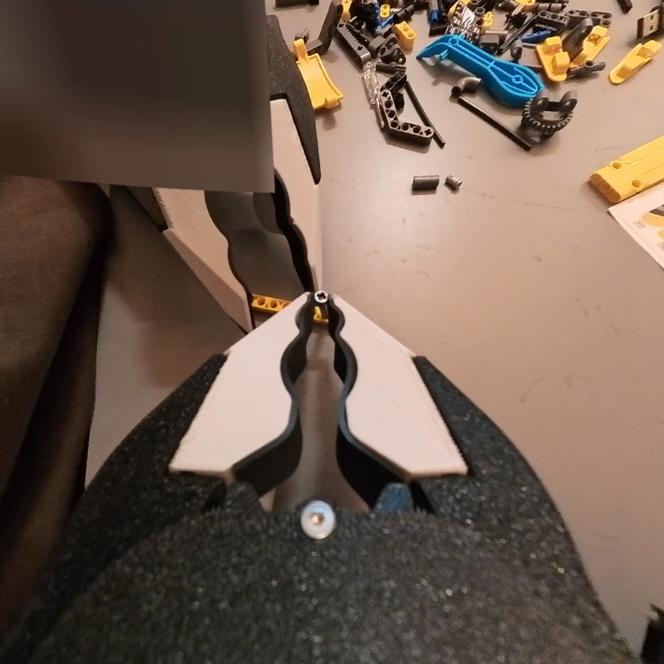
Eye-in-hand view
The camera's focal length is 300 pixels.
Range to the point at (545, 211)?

~19.4 centimetres.

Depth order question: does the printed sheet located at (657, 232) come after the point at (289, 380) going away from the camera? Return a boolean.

True

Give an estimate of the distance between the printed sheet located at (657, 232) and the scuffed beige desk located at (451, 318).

~13.3 centimetres.

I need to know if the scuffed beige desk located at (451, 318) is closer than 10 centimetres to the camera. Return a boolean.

False

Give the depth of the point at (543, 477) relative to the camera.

~15.3 centimetres.

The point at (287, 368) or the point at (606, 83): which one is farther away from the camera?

The point at (606, 83).

